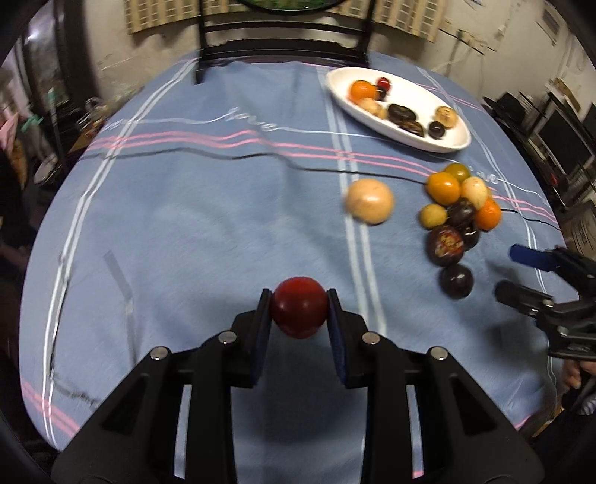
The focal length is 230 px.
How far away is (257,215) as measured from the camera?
0.640 feet

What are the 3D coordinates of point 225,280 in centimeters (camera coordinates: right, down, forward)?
(-5.4, 3.4, 16.5)

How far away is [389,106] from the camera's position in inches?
11.07

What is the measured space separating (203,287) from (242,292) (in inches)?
1.19

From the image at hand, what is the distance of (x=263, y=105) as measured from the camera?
0.285 metres

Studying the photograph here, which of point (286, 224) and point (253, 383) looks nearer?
point (253, 383)

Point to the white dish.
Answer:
(458,140)

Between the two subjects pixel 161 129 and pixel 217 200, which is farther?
pixel 161 129

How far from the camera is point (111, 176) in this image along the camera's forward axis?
0.663 feet

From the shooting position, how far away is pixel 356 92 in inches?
11.11

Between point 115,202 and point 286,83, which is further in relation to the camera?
point 286,83

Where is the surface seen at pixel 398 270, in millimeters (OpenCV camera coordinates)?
(87, 30, 184)

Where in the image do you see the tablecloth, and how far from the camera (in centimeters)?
[186, 209], 19.0 centimeters

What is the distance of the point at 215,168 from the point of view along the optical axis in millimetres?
217

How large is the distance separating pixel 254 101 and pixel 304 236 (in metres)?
0.231

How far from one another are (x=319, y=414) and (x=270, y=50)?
57.3cm

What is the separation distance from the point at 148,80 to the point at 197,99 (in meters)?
1.122

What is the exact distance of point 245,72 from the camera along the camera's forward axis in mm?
350

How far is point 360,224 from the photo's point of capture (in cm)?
20.6
